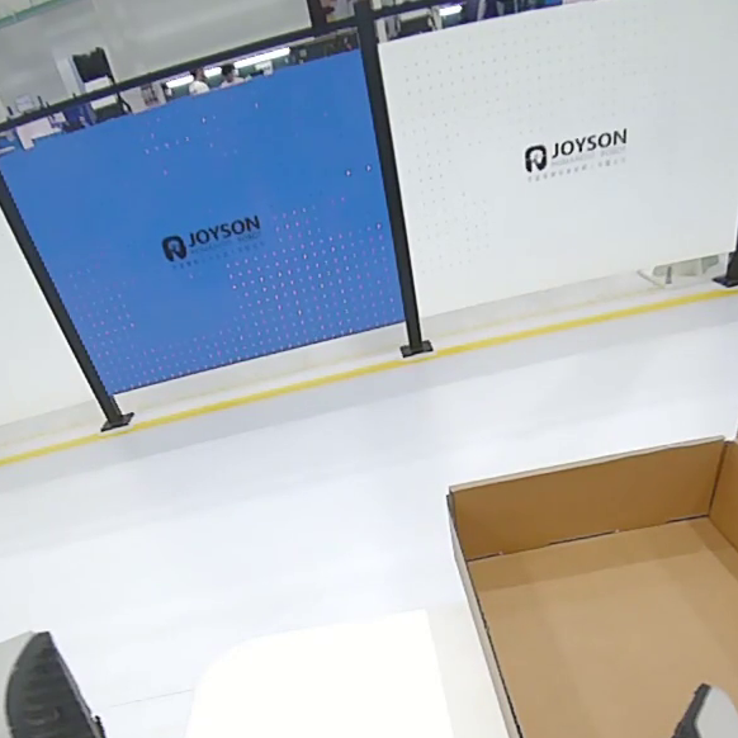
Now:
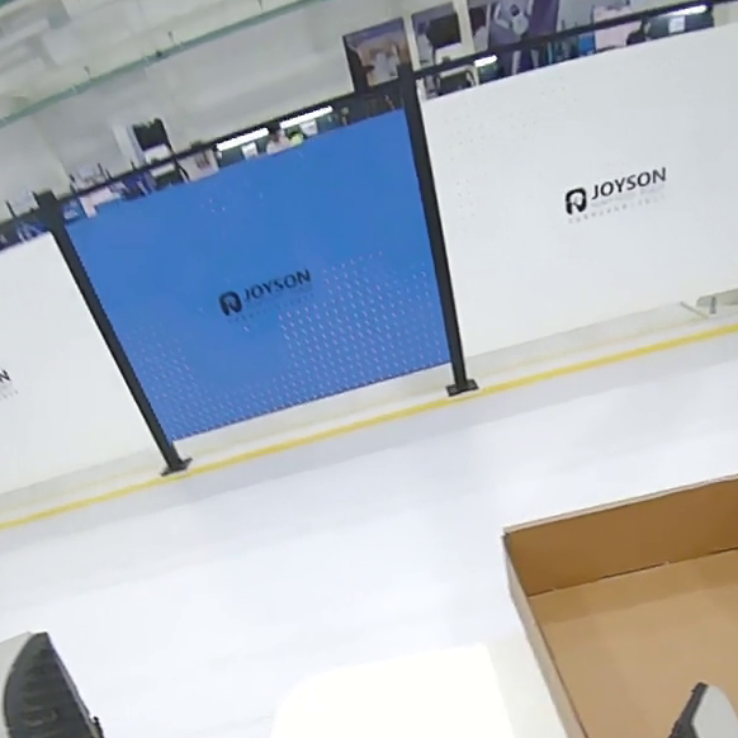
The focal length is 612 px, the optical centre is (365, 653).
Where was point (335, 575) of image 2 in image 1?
[283, 539]
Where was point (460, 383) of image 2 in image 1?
[415, 344]
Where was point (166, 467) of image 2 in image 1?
[106, 422]
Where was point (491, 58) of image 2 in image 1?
[454, 7]
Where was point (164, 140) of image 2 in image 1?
[106, 70]
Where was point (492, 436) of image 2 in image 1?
[445, 400]
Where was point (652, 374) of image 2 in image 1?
[607, 343]
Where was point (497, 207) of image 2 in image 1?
[457, 160]
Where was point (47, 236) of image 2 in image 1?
out of view
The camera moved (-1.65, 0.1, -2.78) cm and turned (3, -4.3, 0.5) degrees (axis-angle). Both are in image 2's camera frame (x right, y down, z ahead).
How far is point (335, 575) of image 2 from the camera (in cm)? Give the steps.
In image 1: (283, 539)
Lens distortion: small
With the camera's turn undone = (283, 539) rotated by (-3, 4.3, -0.5) degrees = (329, 573)
Disparity in x = 329 − 335 = -6 px, too small to triangulate
Depth ≈ 180.9 cm
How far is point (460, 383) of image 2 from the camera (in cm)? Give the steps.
In image 1: (415, 344)
Lens distortion: small
With the camera's turn undone = (415, 344) rotated by (-3, 4.3, -0.5) degrees = (457, 380)
Disparity in x = 457 − 460 = -3 px, too small to triangulate
Depth ≈ 253.1 cm
